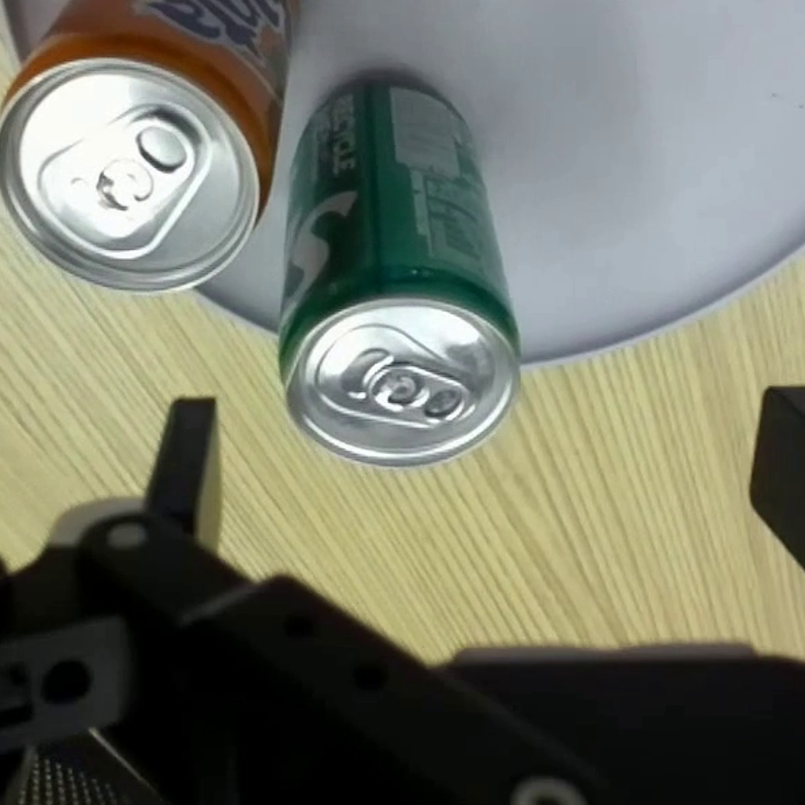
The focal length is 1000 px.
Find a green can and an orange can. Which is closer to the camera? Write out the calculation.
Green can: at (399, 222), depth ≈ 23.1 cm
Orange can: at (161, 99), depth ≈ 19.0 cm
Compare the depths: 19.0 < 23.1
Answer: orange can
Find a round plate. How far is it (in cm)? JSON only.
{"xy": [688, 71], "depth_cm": 28.9}
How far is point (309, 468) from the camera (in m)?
0.397
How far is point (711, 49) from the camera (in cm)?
28.4
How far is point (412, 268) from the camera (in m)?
0.219
